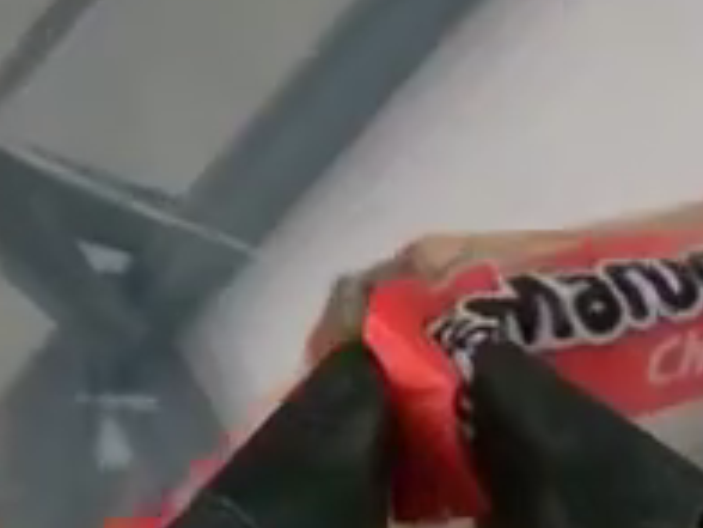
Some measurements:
**Let me know whether the spot at pixel <73, 131> is farther from the camera than 50 cm. Answer yes or no.**
No.

**Which object has the greater depth, the spot at pixel <62, 131> or the spot at pixel <579, 393>?**
spot at pixel <62, 131>

**the depth at the spot at pixel <421, 432> in cm? Number only.**
9.7

**What distance is the spot at pixel <396, 242> from the camera at in cm? Number only.**
32.0

**depth from camera for the spot at pixel <202, 350>
Answer in cm. Number only.**
35.4

**Camera distance of the spot at pixel <41, 145> in cm? Number only.**
26.2

**How far is the spot at pixel <421, 432> located from the spot at pixel <62, 131> in cm? Number only.**
18.6

